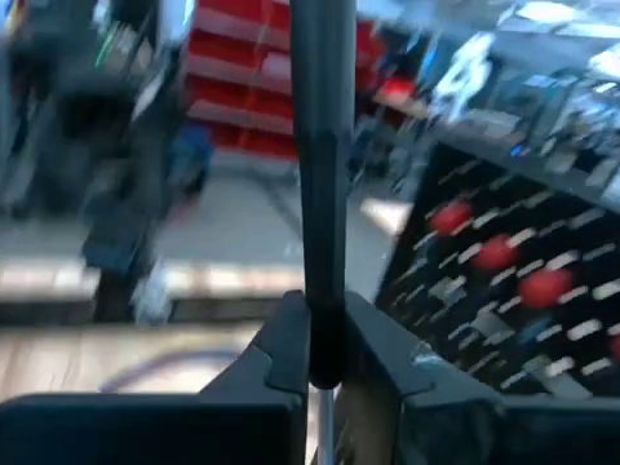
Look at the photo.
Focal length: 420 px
> Check if the blurred screwdriver at (320,155) is closer to camera than pixel (541,107). True or false?
True.
> Pixel (536,52) is less than 30 feet from camera, true? True or false?
True.
> Depth estimate for pixel (194,239), please. Use feet. Number only.
8.4
